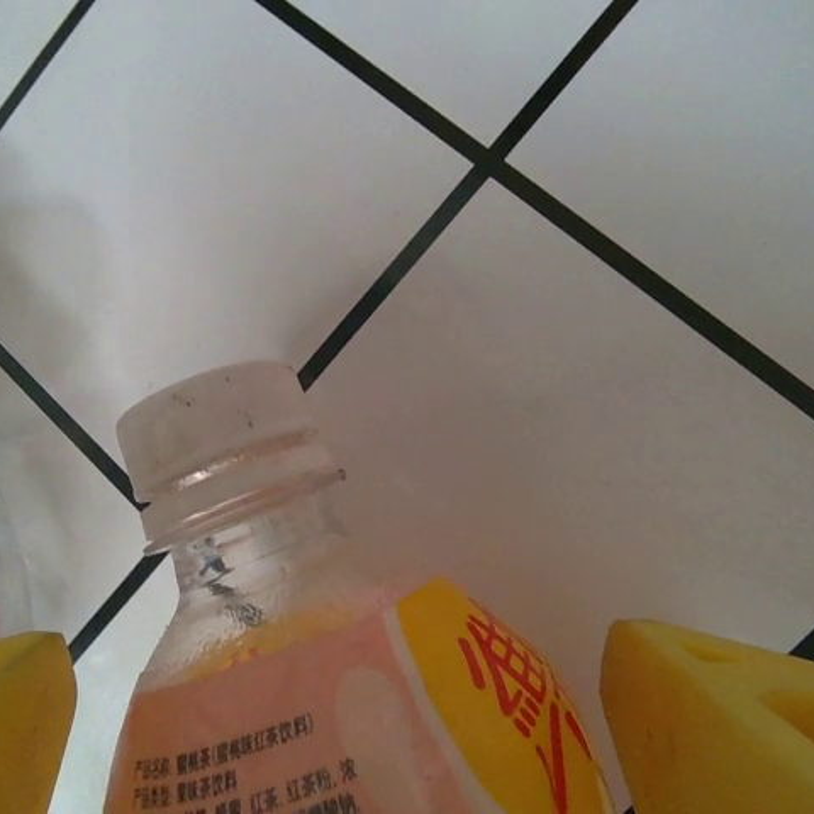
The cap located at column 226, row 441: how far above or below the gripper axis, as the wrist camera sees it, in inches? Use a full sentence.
To line the gripper up with the cap located at column 226, row 441 in its own frame, it must move 1 inch up.
